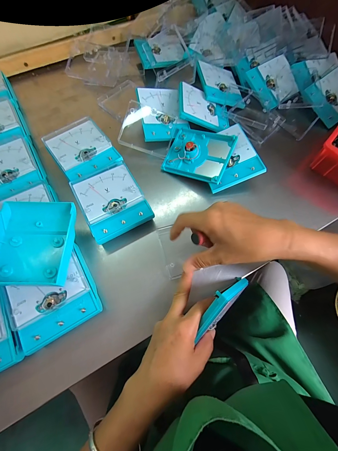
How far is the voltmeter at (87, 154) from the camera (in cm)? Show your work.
Endpoints: (56, 163), (109, 139)
Real size ≈ 10.9 cm
Size in the image = √((109 - 56)² + (163 - 139)²) = 58 px
Focal length ≈ 210 px
Distance from the camera = focal length × real size / size in the image = 210 × 10.9 / 58 = 39.5 cm
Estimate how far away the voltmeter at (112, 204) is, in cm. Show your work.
Endpoints: (97, 174), (126, 232)
Real size ≈ 10.9 cm
Size in the image = √((126 - 97)² + (232 - 174)²) = 65 px
Distance from the camera = focal length × real size / size in the image = 210 × 10.9 / 65 = 35.2 cm
